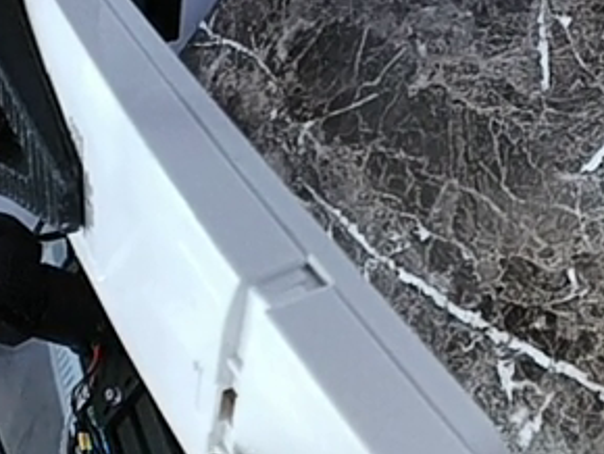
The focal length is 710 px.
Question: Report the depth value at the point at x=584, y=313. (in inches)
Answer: 12.0 inches

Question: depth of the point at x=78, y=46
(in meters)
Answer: 0.114 meters

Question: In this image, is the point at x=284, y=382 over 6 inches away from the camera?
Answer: Nope

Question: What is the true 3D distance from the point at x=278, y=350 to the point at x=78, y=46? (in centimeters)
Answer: 6.7 centimeters

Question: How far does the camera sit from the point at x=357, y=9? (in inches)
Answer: 19.2 inches

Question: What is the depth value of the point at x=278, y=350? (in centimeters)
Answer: 7.8 centimeters

